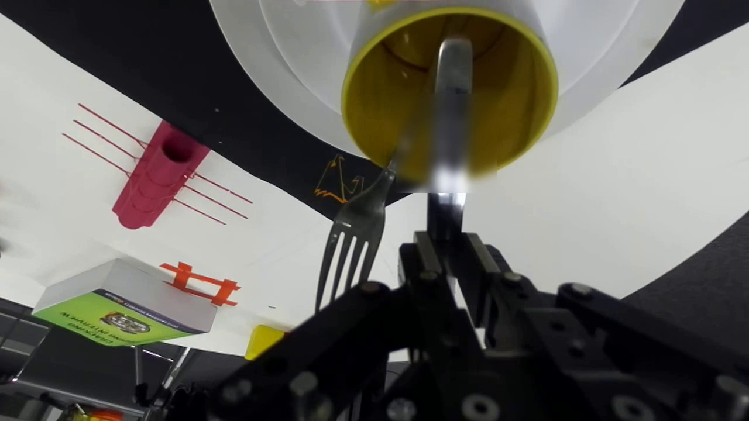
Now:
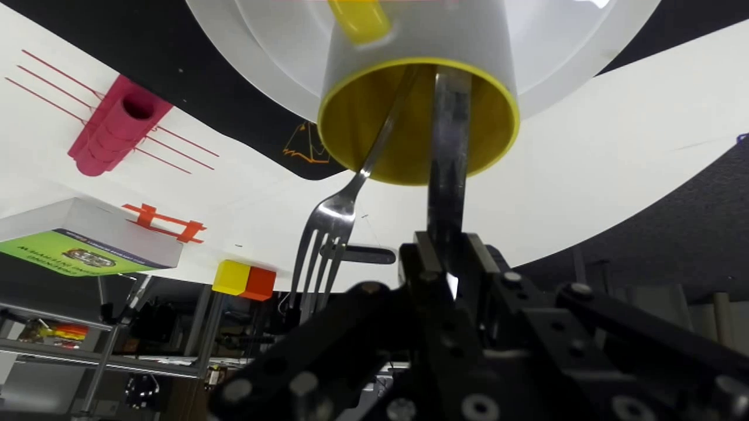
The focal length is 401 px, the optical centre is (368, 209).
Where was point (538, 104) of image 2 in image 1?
[573, 112]
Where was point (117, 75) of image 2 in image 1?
[159, 121]
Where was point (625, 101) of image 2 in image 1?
[672, 106]
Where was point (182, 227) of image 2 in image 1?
[217, 287]
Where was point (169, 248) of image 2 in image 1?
[203, 311]
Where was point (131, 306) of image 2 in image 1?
[165, 386]
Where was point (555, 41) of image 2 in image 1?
[586, 36]
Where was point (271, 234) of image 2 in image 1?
[305, 292]
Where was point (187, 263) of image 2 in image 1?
[220, 329]
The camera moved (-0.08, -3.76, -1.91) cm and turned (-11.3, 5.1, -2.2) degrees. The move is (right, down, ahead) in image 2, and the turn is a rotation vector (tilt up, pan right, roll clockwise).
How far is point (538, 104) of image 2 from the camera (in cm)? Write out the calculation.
Match in image 1: (573, 112)
Lens distortion: small
With the camera's turn undone = (573, 112) rotated by (11.3, -5.1, 2.2) degrees = (547, 37)
Shift in y = 37 - 104 = -67 px
Pixels from centre = 37 - 209 = -172 px
Depth = (focal length * move down - pixels from centre * move ahead) / shift = (401 * (-3.76) - (-172) * (-1.91)) / (-67) = (-1507.76 - 328.52) / (-67) = -1836.28 / (-67) = 27.4 cm
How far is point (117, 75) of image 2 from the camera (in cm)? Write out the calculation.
Match in image 1: (159, 121)
Lens distortion: small
With the camera's turn undone = (159, 121) rotated by (11.3, -5.1, 2.2) degrees = (100, 15)
Shift in y = 15 - 75 = -60 px
Pixels from centre = 15 - 209 = -194 px
Depth = (focal length * move down - pixels from centre * move ahead) / shift = (401 * (-3.76) - (-194) * (-1.91)) / (-60) = (-1507.76 - 370.54) / (-60) = -1878.3 / (-60) = 31.3 cm
